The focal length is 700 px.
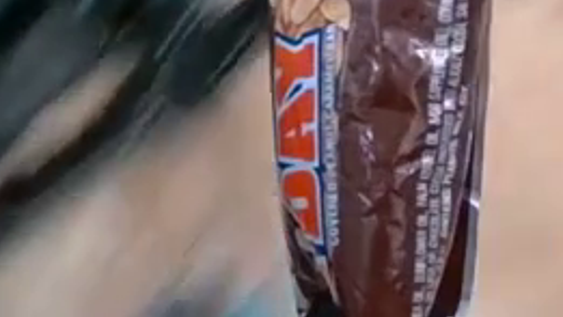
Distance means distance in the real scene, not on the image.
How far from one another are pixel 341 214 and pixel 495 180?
33.7 cm

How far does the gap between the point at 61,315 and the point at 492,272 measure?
369 millimetres

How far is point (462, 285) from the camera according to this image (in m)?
0.10

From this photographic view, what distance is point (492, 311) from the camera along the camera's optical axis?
355mm

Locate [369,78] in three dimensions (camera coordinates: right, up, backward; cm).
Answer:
(1.1, 1.0, -8.9)

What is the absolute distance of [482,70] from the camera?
0.300 feet

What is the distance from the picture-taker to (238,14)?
671 millimetres

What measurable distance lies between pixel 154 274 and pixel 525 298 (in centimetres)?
29.3

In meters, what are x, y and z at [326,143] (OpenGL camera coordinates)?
(0.006, 0.002, -0.091)

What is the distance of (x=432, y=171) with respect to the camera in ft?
0.29

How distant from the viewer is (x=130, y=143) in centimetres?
68.2

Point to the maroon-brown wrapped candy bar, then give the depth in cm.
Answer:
(376,98), 8.9 cm

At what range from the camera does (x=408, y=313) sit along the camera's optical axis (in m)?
0.09

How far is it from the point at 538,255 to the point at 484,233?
3.6cm

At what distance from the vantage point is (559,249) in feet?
1.16
